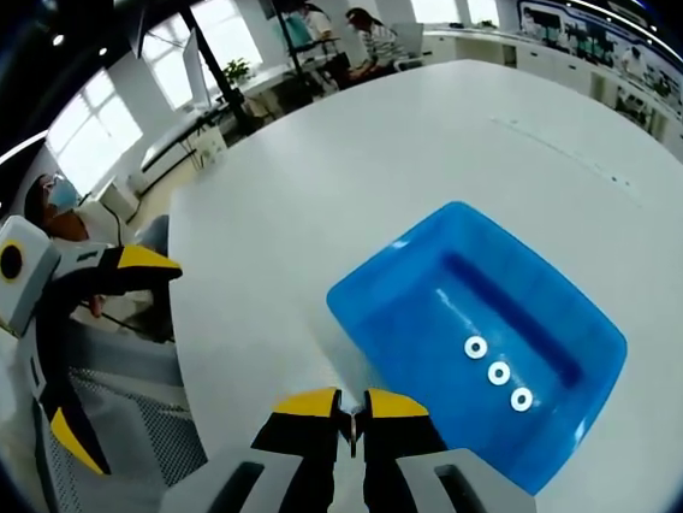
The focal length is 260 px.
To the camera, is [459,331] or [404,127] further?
[404,127]

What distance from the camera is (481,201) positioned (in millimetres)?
233

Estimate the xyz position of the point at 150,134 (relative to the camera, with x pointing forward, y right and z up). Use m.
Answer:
(2.693, -2.876, 1.874)

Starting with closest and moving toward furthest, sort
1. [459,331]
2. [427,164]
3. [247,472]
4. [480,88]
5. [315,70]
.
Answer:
[247,472] → [459,331] → [427,164] → [480,88] → [315,70]

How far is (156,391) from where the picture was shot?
7.21 inches

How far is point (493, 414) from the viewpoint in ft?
0.385

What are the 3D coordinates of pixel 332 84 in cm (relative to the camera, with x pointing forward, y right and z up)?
(188.4, -9.0, 152.6)

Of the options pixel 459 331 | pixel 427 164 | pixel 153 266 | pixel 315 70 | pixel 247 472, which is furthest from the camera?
pixel 315 70

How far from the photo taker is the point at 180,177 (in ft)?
9.124

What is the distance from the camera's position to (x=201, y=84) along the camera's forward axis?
18.61 inches

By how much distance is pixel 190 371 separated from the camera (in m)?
0.202

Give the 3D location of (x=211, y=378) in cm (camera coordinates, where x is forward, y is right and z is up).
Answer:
(19.3, -12.2, -11.1)

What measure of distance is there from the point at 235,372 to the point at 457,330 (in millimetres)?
186

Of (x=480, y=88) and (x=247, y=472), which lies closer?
(x=247, y=472)

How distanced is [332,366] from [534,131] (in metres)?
0.453

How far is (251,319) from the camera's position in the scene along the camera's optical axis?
8.73 inches

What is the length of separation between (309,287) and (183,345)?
158mm

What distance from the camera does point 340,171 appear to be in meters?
0.330

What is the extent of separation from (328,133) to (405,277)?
0.354 metres

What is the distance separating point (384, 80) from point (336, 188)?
1.813 ft

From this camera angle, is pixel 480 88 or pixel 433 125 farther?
pixel 480 88

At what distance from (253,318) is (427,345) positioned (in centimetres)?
15.5

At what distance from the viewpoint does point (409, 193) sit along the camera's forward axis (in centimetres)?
26.8
